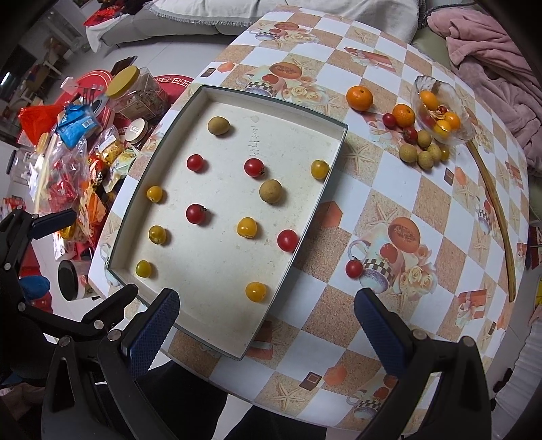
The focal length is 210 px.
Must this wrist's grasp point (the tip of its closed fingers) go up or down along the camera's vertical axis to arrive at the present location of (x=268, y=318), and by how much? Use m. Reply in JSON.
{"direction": "down", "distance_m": 0.065}

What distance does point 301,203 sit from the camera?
0.767 ft

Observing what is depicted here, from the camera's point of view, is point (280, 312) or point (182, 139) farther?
point (182, 139)

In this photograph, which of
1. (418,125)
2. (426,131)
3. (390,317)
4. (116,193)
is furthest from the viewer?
(116,193)

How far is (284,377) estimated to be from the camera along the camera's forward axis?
0.212 metres

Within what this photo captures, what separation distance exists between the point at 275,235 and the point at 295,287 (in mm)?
64

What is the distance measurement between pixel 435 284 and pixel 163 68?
1.710 m

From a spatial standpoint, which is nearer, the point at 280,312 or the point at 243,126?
the point at 280,312

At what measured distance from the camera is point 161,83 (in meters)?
0.521

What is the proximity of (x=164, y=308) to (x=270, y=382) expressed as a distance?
0.202m

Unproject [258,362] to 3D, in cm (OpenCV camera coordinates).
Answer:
(-0.9, 16.1, 21.9)

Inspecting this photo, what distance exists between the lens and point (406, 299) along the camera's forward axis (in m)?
0.211

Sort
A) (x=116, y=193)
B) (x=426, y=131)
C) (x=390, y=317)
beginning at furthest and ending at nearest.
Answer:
1. (x=116, y=193)
2. (x=426, y=131)
3. (x=390, y=317)

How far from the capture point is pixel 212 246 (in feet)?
0.779

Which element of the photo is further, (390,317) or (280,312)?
(280,312)

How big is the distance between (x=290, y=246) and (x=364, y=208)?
10.4 centimetres

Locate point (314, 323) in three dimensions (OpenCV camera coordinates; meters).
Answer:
(0.057, 0.107, 0.222)

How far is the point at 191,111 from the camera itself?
0.247 m

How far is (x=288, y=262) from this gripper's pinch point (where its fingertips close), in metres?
0.102

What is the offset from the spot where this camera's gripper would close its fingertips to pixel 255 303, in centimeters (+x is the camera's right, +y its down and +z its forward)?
(-1.3, 4.6, 9.8)

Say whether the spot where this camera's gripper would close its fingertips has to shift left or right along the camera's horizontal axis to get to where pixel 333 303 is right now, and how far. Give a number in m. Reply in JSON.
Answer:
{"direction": "right", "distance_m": 0.077}

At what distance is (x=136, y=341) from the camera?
0.212 feet

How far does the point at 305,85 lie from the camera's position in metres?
0.254

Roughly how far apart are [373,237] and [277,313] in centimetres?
14.4

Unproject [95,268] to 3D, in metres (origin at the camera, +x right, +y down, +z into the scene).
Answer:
(-0.284, 0.061, 0.257)

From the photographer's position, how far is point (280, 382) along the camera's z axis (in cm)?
21.1

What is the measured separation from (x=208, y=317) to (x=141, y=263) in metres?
0.110
